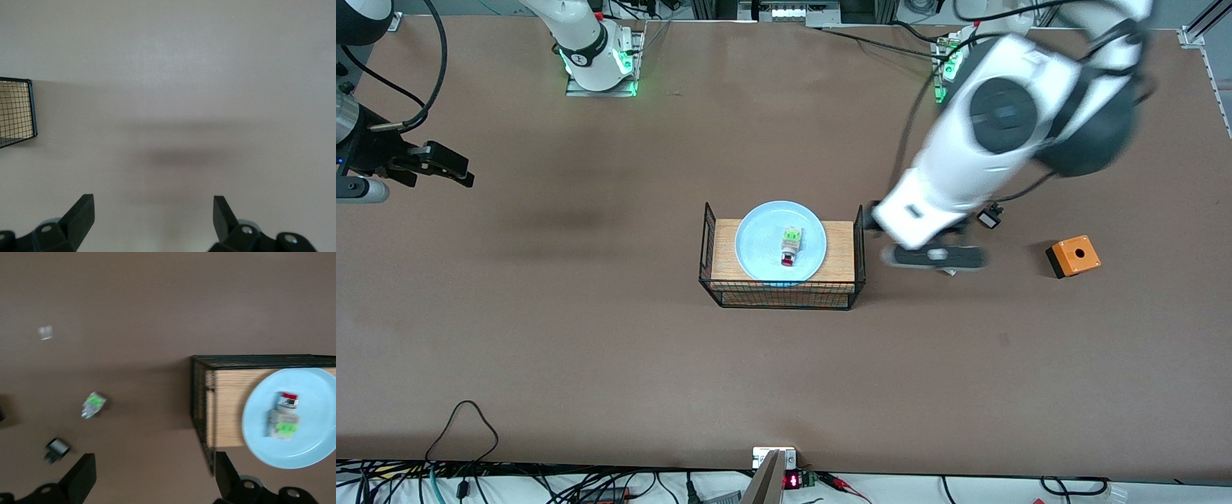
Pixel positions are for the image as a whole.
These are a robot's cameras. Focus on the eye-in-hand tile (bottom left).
Q1. will need to grip the white-green button at pixel (93, 405), how wide is it
Answer in a sentence.
A1. From the image, the width of the white-green button at pixel (93, 405) is estimated at 4.1 centimetres.

Q2. How long is the white-green button at pixel (93, 405) in actual size? Answer in a sentence.
A2. Measured end to end, the white-green button at pixel (93, 405) is approximately 7.1 centimetres.

